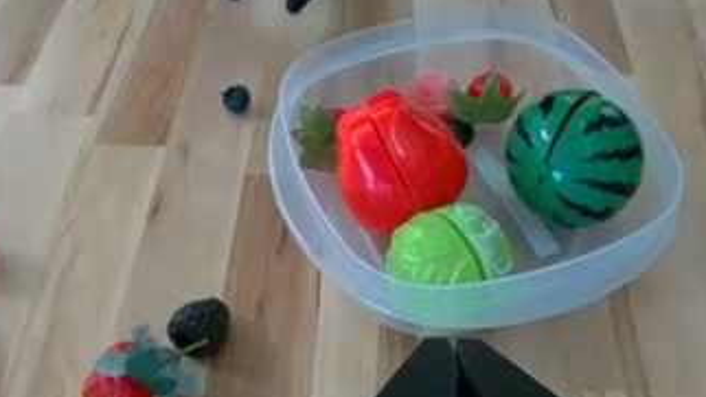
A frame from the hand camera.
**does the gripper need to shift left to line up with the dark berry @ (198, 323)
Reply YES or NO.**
YES.

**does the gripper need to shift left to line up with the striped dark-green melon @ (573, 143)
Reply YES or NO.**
NO.

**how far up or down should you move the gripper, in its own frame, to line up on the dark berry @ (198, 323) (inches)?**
Down: 2.9 in.

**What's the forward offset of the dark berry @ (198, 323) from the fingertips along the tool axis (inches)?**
6.7 in.

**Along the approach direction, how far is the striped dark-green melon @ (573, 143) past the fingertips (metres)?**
0.203 m.

